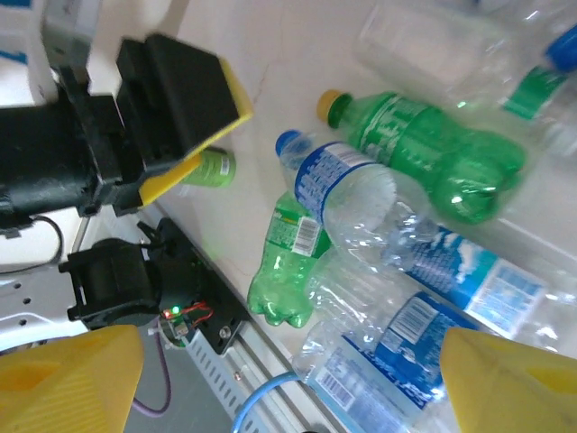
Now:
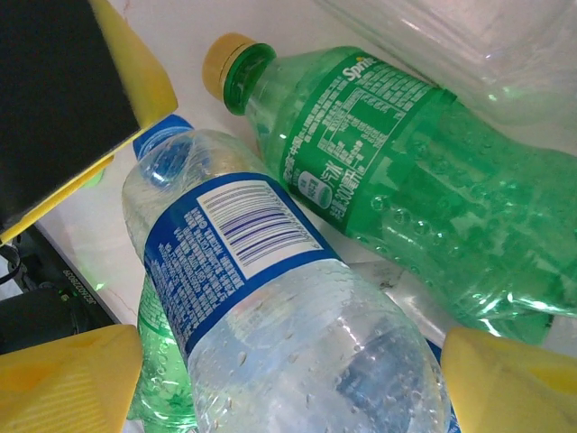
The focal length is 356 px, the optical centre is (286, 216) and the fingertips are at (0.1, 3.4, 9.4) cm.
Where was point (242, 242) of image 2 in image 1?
[346, 158]
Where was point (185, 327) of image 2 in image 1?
[323, 189]
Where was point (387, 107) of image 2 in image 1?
[408, 112]
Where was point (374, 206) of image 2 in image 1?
[403, 153]
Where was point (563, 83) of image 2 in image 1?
[484, 99]
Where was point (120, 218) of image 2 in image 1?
[245, 208]
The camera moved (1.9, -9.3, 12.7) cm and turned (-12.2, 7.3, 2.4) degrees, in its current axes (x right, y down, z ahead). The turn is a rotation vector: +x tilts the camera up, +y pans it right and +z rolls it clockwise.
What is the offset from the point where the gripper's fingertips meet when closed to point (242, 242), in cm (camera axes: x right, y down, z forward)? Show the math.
Match in image 1: (346, 158)
Lens distortion: small
Without the rotation = (346, 158) rotated by (12.2, -7.3, -2.4) degrees = (298, 76)
Disparity in y = 76 - 242 = -166 px
Pixels from centre = 76 - 216 = -140 px
Depth = (focal length * move down - pixels from centre * move ahead) / disparity = (356 * (-9.3) - (-140) * 12.7) / (-166) = (-3310.8 - (-1778)) / (-166) = -1532.8 / (-166) = 9.2 cm
Right of the camera = (x - centre x) * depth / focal length = (242 - 286) * 9.2 / 356 = -1.1 cm
Down from the camera = (y - centre y) * depth / focal length = (242 - 216) * 9.2 / 356 = 0.7 cm
Offset = (right, down, depth) - fingertips = (-1.1, 0.7, 9.2) - (0.1, 3.4, 9.4) = (-1.2, -2.7, -0.2) cm
Between the fingers? no
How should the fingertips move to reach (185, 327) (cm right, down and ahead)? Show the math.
Match in image 1: (323, 189)
Lens distortion: small
Without the rotation = (323, 189) rotated by (12.2, -7.3, -2.4) degrees = (275, 110)
Disparity in y = 110 - 327 = -217 px
Pixels from centre = 110 - 216 = -106 px
Depth = (focal length * move down - pixels from centre * move ahead) / disparity = (356 * (-9.3) - (-106) * 12.7) / (-217) = (-3310.8 - (-1346.2)) / (-217) = -1964.6 / (-217) = 9.1 cm
Right of the camera = (x - centre x) * depth / focal length = (185 - 286) * 9.1 / 356 = -2.6 cm
Down from the camera = (y - centre y) * depth / focal length = (327 - 216) * 9.1 / 356 = 2.8 cm
Offset = (right, down, depth) - fingertips = (-2.6, 2.8, 9.1) - (0.1, 3.4, 9.4) = (-2.7, -0.6, -0.3) cm
Between the fingers? maybe
